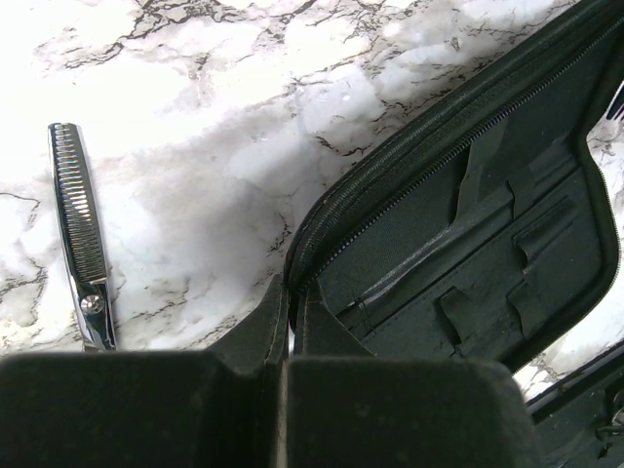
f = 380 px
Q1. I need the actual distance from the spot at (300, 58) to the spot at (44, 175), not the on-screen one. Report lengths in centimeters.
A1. Best guess: 11.4 centimeters.

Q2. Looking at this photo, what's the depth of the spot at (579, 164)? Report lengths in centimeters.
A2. Its depth is about 24.7 centimeters.

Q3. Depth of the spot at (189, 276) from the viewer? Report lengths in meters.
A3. It's 0.173 meters away.

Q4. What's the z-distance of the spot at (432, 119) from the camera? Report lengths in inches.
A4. 5.3 inches from the camera.

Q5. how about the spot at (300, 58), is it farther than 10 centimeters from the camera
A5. Yes.

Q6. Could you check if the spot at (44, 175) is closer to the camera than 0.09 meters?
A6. No.

